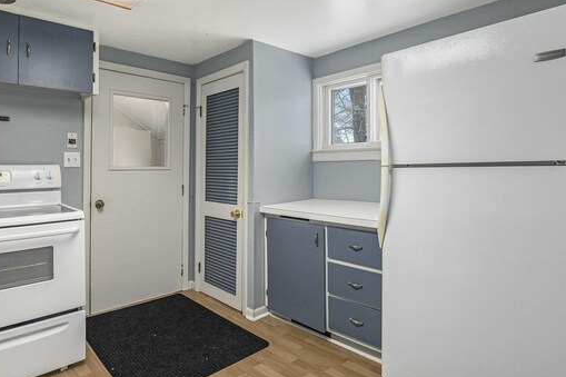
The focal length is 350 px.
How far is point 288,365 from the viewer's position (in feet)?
7.20

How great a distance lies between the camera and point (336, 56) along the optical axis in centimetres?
312

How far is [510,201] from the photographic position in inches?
59.6

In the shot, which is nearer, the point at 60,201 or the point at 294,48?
the point at 60,201

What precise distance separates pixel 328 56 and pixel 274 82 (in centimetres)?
64

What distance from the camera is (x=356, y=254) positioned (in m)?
2.30

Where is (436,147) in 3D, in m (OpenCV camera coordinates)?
(0.72, -0.20, 1.70)

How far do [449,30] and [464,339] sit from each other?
1969mm

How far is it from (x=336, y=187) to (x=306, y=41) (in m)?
1.27

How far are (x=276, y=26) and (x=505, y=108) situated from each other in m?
1.65

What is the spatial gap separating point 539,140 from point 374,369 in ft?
5.06

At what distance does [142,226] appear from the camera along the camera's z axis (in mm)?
3101

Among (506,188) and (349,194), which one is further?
(349,194)

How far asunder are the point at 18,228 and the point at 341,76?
263 cm

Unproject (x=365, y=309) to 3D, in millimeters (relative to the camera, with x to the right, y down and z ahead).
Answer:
(511, 760, 2279)

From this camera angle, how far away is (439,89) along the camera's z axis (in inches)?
65.6

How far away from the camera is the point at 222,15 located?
2301 millimetres

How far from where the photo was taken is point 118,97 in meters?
2.91

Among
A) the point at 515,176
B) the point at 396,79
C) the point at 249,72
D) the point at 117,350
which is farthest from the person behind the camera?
the point at 249,72

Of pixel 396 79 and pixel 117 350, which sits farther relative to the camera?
pixel 117 350

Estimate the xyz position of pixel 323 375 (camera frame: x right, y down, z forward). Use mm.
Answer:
(226, 1087, 2106)

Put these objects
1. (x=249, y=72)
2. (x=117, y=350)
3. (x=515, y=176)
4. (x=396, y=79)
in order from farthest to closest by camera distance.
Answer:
(x=249, y=72)
(x=117, y=350)
(x=396, y=79)
(x=515, y=176)

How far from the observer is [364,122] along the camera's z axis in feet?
10.00
